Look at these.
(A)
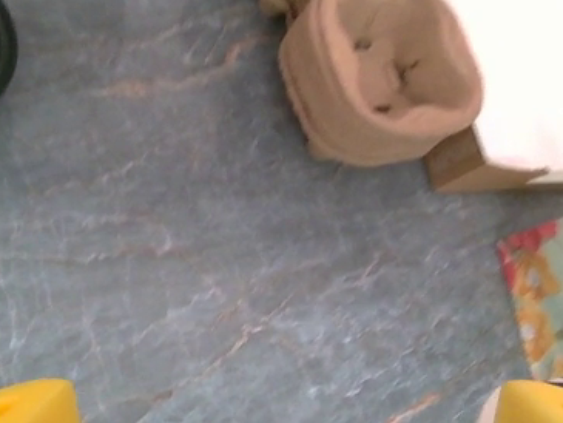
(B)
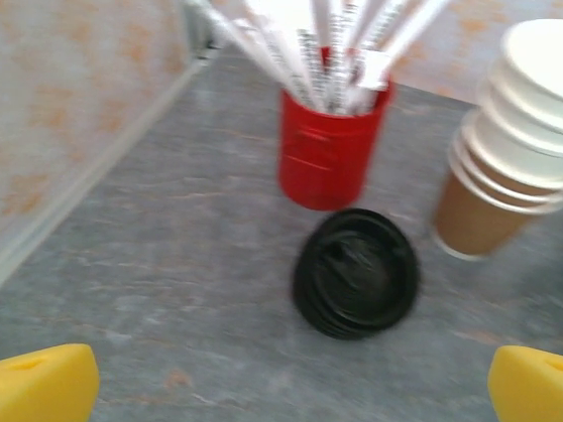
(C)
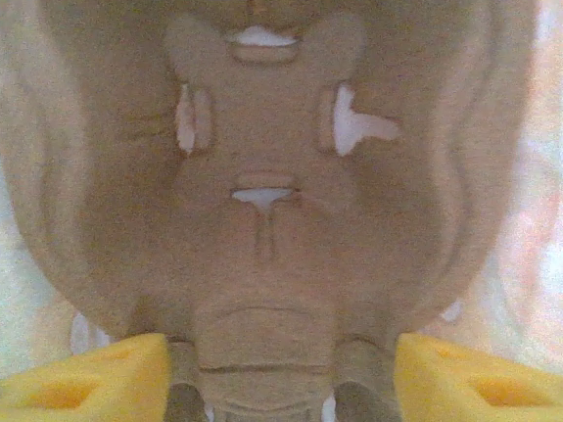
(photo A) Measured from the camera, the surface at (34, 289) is 31.6 centimeters away.
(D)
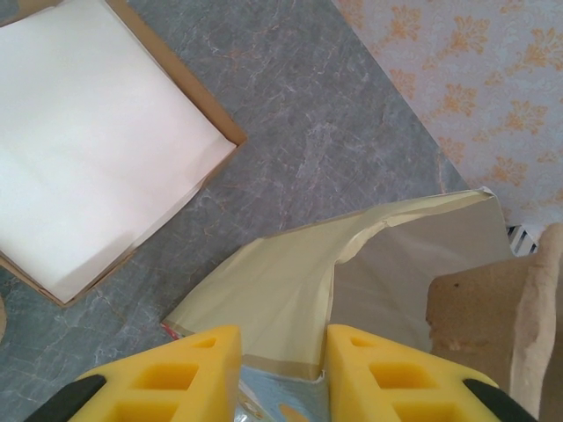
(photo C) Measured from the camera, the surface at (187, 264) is 9.2 centimeters away.
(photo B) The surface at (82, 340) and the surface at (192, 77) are 37.6 centimeters apart.
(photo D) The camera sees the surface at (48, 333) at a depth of 27.5 centimeters.
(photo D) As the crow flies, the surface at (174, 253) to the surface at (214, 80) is 19.9 centimeters.
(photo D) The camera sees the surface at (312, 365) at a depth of 9.0 centimeters.
